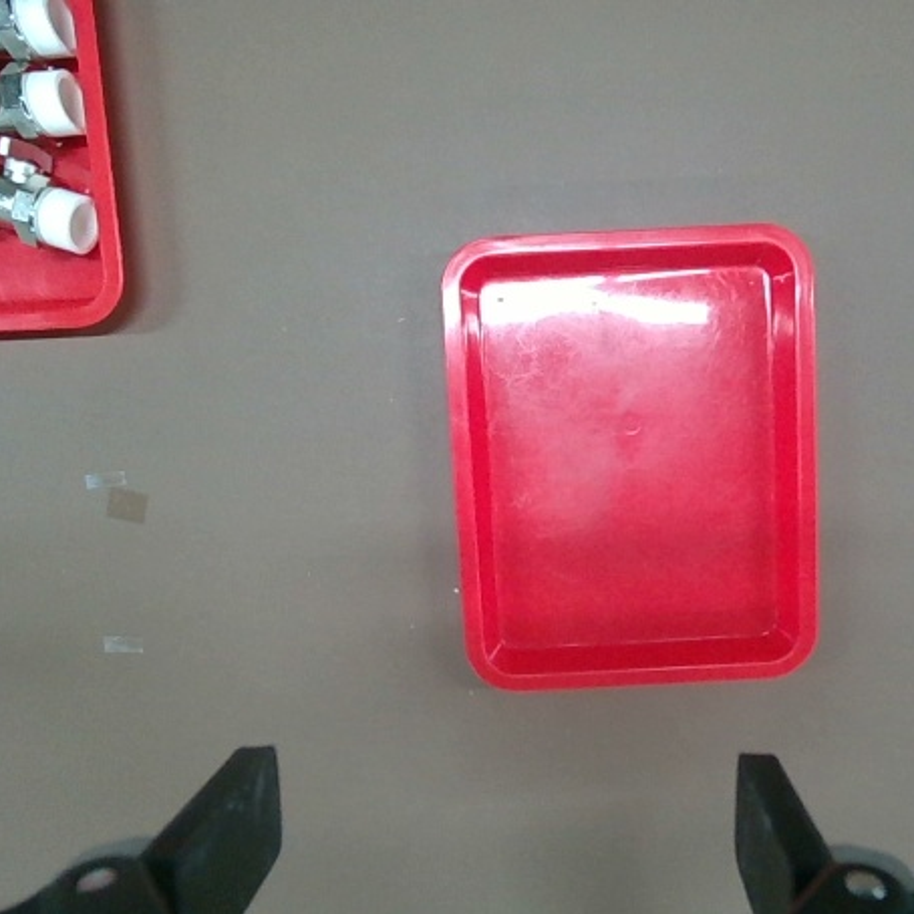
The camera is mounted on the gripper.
- Would a 0.4 meters slot accommodate the plain red tray located at (631, 367) widthwise?
- yes
